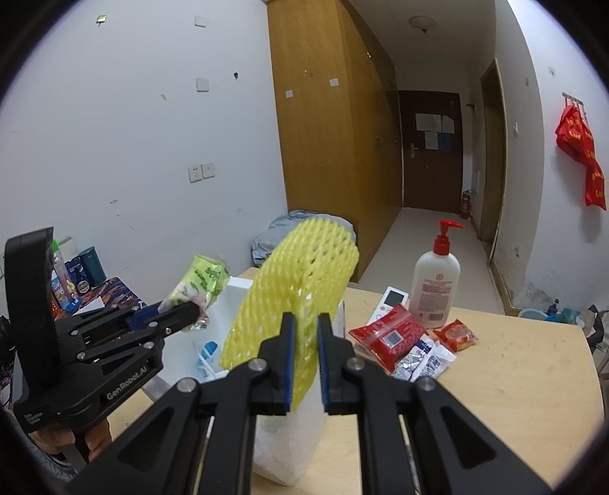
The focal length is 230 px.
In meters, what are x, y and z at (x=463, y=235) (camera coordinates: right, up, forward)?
(2.046, 0.307, 2.511)

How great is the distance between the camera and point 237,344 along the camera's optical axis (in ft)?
0.386

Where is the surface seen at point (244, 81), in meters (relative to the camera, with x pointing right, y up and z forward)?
(-0.406, 1.188, 1.185)

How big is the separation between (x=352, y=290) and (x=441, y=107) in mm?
3849

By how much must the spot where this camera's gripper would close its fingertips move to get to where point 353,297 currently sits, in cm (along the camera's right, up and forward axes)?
(10.2, -4.6, 36.1)

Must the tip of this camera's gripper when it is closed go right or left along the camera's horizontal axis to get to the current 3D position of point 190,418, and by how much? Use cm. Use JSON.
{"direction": "left", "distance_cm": 3.4}

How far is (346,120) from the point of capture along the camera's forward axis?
1.331 m

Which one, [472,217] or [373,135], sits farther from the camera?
[472,217]

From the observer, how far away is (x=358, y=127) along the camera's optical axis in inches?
56.61

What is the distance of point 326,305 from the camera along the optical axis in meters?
0.122

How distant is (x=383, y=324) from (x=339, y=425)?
0.164 metres

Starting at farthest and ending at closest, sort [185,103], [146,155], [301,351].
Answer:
1. [185,103]
2. [146,155]
3. [301,351]

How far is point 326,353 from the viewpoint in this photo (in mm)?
84

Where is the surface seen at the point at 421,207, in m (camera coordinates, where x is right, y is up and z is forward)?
(1.994, 0.884, 3.590)

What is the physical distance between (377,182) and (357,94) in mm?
864

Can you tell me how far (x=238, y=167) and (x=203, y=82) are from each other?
61.2 centimetres

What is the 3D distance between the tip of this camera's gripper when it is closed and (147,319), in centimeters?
12.1

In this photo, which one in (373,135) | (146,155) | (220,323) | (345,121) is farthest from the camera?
(373,135)

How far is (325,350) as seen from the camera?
0.086 metres

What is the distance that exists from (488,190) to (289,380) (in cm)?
301.3

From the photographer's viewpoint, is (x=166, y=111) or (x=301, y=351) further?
(x=166, y=111)

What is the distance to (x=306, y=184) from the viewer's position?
5.610 feet

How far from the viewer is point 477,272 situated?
176.3cm

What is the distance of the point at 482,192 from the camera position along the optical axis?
88.86 inches

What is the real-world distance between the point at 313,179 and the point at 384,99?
151.6cm

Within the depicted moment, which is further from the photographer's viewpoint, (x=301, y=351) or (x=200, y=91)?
(x=200, y=91)

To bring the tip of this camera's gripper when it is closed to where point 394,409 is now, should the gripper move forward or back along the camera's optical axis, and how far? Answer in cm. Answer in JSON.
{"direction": "back", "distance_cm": 7.7}
